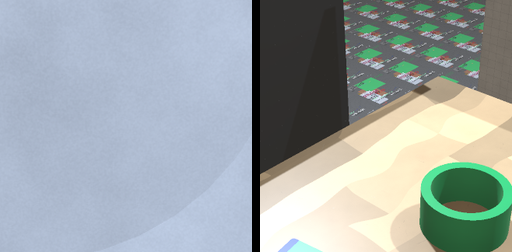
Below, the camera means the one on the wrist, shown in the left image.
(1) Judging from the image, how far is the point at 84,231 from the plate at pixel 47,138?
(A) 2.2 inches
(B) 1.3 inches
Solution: B
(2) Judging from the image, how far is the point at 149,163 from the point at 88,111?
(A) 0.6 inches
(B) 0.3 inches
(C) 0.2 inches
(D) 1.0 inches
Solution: D
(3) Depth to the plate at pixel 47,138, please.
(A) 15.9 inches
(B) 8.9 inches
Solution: B
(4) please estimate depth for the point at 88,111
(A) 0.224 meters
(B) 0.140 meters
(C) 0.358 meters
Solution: A
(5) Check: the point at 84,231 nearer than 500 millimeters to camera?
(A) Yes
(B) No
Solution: A
